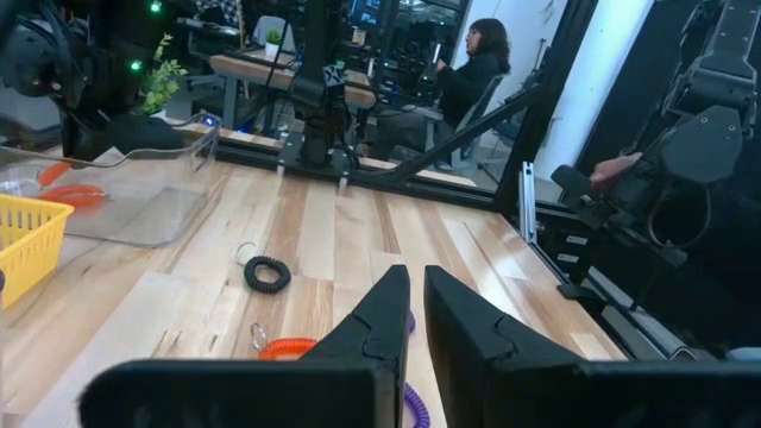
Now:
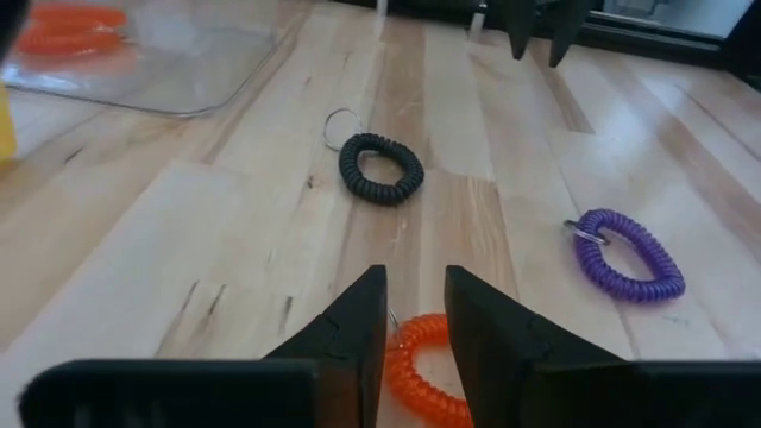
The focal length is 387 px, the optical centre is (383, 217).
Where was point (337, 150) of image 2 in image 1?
[243, 265]
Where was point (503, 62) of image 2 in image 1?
[356, 209]
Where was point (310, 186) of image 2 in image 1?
[227, 284]
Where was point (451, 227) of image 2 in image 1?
[303, 304]
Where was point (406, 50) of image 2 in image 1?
[293, 202]
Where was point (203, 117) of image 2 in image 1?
[163, 247]
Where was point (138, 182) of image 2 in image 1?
[129, 283]
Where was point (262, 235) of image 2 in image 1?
[200, 309]
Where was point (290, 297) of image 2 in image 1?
[216, 335]
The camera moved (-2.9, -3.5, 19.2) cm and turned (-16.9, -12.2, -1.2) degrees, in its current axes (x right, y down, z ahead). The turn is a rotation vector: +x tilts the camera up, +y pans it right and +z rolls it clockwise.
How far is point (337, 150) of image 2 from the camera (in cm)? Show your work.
Match in image 1: (243, 265)
Lens distortion: small
Without the rotation = (243, 265) rotated by (16.9, 12.2, 1.2) degrees = (331, 148)
Parallax in x = 331 - 337 = -6 px, too small to triangulate
Depth ≈ 22.3 cm
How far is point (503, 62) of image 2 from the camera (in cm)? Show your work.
Match in image 1: (356, 209)
Lens distortion: small
Without the rotation = (356, 209) rotated by (16.9, 12.2, 1.2) degrees = (442, 90)
Parallax in x = 442 - 503 = -61 px
Pixels from centre = 442 - 383 = 59 px
Depth = (focal length × move right - pixels from centre × move ahead) / parallax = (387 × (-2.9) - 59 × 19.2) / (-61) = (-1122.3 - 1132.8) / (-61) = -2255.1 / (-61) = 37.0 cm
